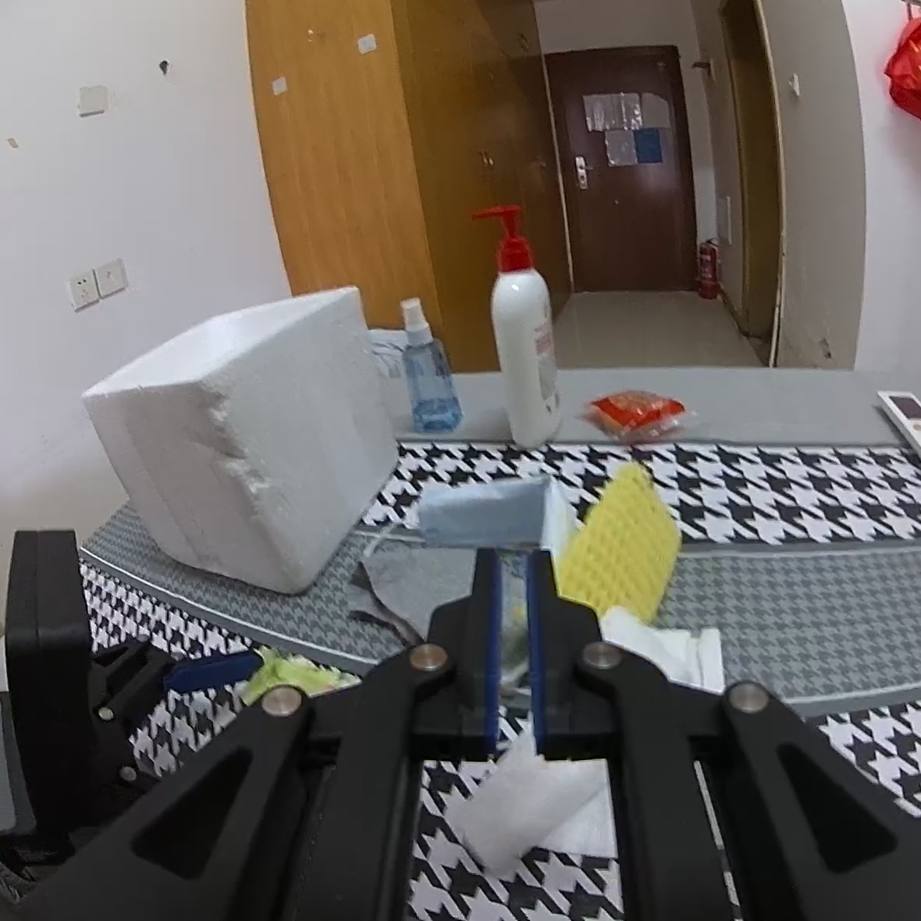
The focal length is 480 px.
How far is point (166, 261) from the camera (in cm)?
102.3
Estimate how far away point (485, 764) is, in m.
0.180
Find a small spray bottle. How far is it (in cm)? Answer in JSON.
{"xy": [431, 389], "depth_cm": 44.4}
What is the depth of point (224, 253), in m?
1.234
